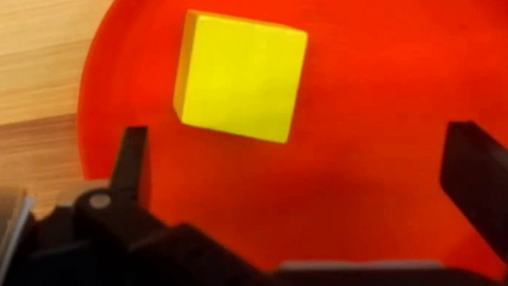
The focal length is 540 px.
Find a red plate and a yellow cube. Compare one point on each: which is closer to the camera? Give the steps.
Red plate: at (398, 38), depth ≈ 21.4 cm
Yellow cube: at (245, 76), depth ≈ 18.8 cm
Compare the depths: 18.8 < 21.4
Closer: yellow cube
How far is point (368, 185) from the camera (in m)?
0.228
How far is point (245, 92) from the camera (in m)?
0.189
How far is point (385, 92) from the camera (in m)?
0.219
